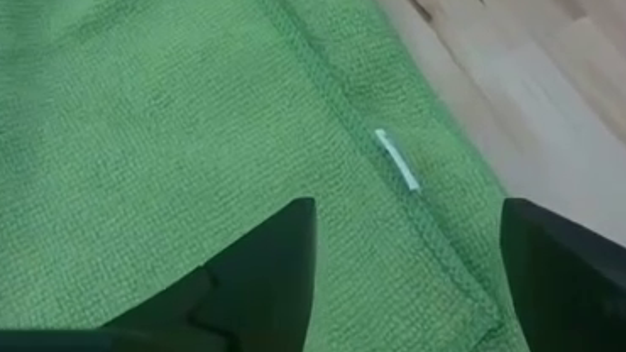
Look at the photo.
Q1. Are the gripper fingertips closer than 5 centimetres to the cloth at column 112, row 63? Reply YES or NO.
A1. NO

